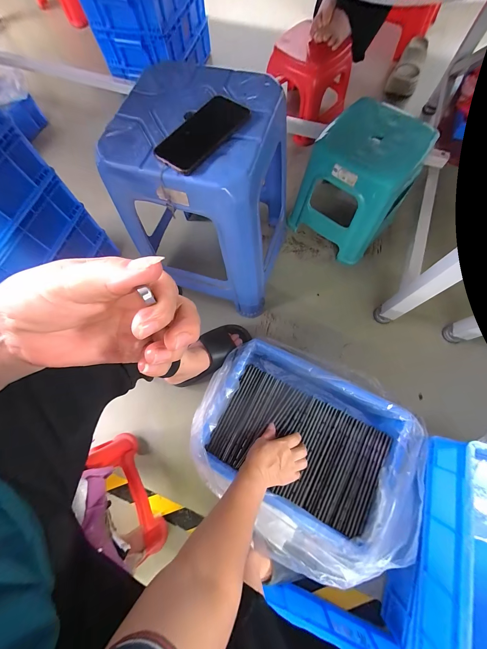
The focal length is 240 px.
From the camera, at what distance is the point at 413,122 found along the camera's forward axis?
0.596 m

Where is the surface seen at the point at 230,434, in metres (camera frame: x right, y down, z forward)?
(-0.031, 0.263, 0.586)

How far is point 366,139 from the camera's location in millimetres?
573

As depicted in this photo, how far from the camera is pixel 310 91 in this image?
824mm

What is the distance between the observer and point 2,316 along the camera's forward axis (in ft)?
0.493

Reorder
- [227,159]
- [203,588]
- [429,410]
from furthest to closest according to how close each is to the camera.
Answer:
[429,410], [227,159], [203,588]

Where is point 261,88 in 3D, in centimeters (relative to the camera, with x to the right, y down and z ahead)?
(3.2, -41.7, 43.2)

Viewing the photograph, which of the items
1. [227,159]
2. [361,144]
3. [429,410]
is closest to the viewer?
[227,159]

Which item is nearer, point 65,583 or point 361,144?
point 65,583

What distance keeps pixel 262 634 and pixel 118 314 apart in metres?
0.418

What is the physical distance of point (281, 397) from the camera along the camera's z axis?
1.990 feet

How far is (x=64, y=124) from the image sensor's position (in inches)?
46.09

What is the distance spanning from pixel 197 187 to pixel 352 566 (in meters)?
0.688

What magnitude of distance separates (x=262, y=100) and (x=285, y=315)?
507 mm

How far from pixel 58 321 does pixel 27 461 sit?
0.731 ft

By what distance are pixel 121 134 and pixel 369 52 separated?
1244 mm

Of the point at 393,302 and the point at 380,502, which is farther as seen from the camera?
the point at 393,302

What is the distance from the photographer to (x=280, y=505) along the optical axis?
20.19 inches

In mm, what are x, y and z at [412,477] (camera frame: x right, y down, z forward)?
(349, 316, 508)

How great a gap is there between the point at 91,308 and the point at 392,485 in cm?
63.5

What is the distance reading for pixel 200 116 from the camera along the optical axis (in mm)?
412

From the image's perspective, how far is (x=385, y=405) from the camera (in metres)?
0.558

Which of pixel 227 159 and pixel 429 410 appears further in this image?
pixel 429 410
